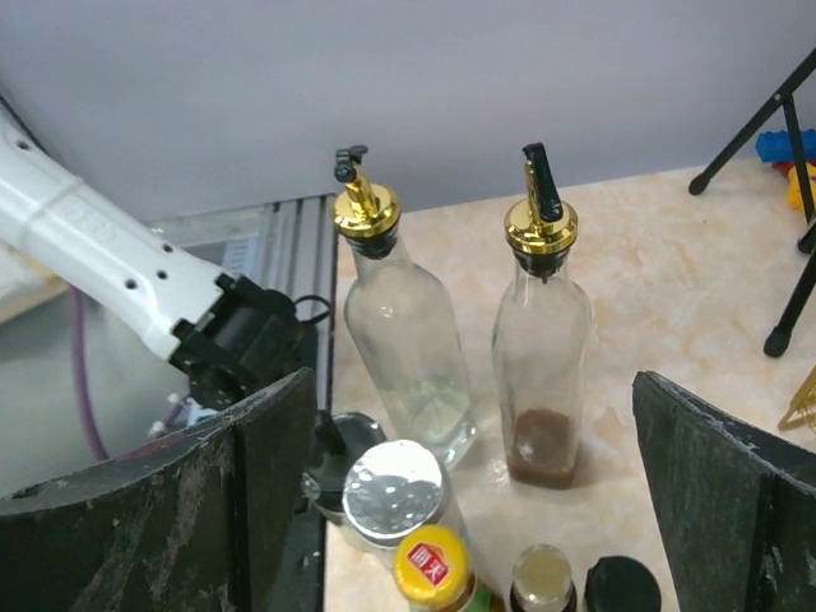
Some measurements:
Were the gold pourer cap @ (366, 204) dragged directly toward the gripper, would it drift right or left in this view?
Right
Would pushing the gold-capped bottle @ (399, 309) toward the gripper mean moving it rightward in the camera's view?
Yes
Suppose the gold pourer cap @ (366, 204) was the goal and the gripper had been traveling to the left as the camera sees it. Has it overshot or stopped short?
Stopped short
Would a line sliding down from the top of the photo reach the gold pourer cap @ (366, 204) before the gold-capped bottle @ (399, 309)?
Yes
